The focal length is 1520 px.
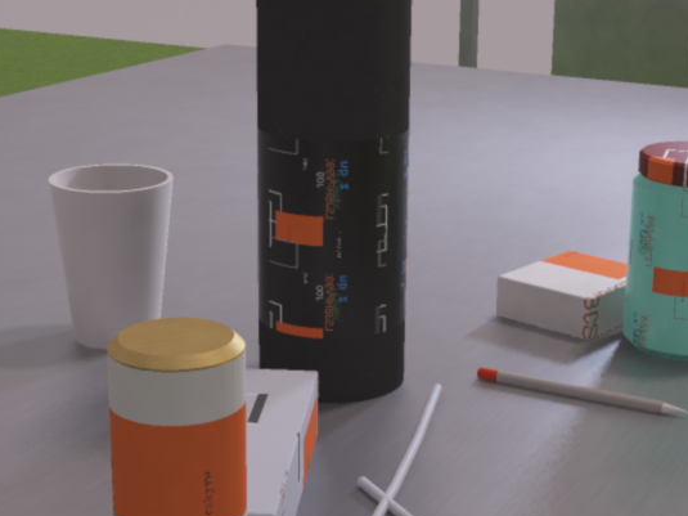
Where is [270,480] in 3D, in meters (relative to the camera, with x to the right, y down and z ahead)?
(-0.033, 0.101, 0.693)

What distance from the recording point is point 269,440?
29.01 inches

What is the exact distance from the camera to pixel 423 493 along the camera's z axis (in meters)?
0.768

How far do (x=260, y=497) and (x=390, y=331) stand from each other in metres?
0.230

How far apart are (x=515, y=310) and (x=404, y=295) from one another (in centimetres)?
14.9

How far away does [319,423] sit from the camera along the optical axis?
2.803 feet

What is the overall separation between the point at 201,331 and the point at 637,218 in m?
0.431

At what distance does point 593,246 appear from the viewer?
1.207 meters

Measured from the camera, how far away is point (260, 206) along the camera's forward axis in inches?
34.70

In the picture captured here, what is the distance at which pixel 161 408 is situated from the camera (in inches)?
22.54

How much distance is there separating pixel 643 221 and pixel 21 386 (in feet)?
1.288

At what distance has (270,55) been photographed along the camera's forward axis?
844 mm

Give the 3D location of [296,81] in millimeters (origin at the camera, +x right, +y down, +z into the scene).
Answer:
(-26, -97, 835)

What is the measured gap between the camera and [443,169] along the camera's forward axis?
4.796 ft
